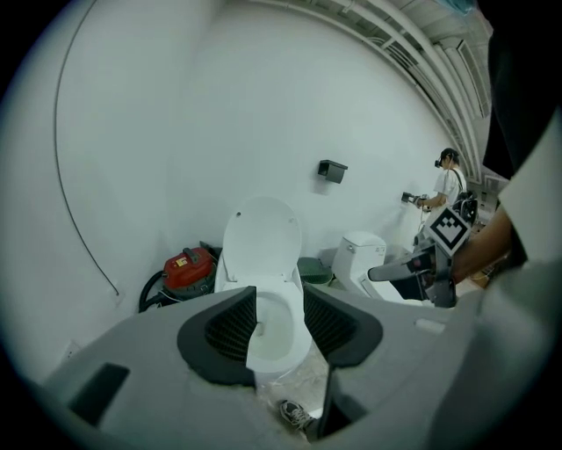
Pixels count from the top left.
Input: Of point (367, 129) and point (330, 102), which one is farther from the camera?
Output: Point (367, 129)
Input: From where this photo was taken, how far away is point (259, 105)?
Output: ~69.4 cm
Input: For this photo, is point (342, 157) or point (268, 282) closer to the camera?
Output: Point (268, 282)
